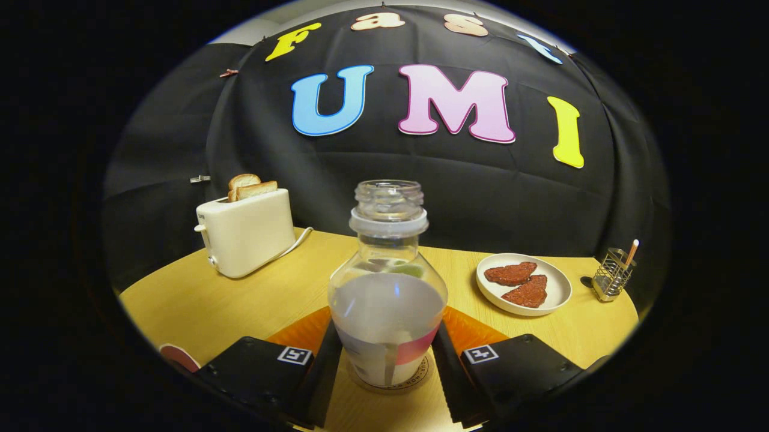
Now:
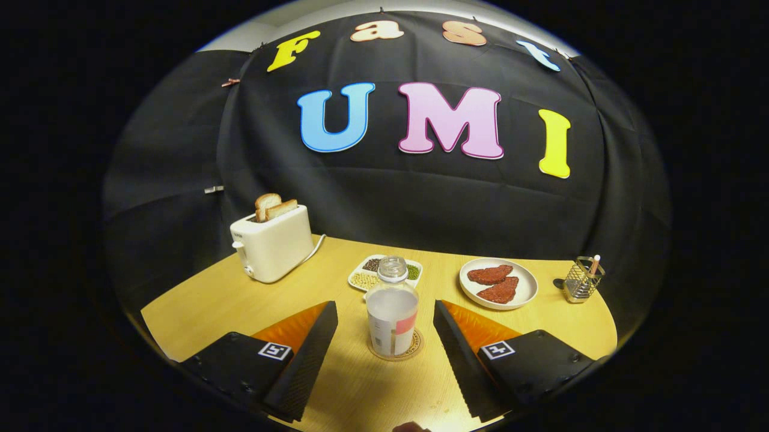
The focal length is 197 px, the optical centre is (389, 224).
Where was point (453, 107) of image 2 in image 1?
[458, 88]
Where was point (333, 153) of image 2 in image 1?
[325, 136]
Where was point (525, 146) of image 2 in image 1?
[537, 132]
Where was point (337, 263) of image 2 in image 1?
[320, 260]
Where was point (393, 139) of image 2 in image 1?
[392, 120]
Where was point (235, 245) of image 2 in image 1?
[198, 228]
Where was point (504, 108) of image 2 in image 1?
[512, 92]
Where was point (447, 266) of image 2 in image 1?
[457, 264]
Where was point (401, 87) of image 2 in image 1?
[402, 69]
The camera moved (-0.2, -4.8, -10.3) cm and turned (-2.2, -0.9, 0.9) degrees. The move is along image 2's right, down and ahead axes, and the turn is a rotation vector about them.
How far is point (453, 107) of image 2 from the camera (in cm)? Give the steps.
Same point in image 1: (458, 88)
Lens distortion: too large to triangulate
Depth ≈ 49.7 cm
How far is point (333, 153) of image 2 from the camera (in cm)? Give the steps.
Same point in image 1: (325, 136)
Lens distortion: too large to triangulate
Depth ≈ 63.7 cm
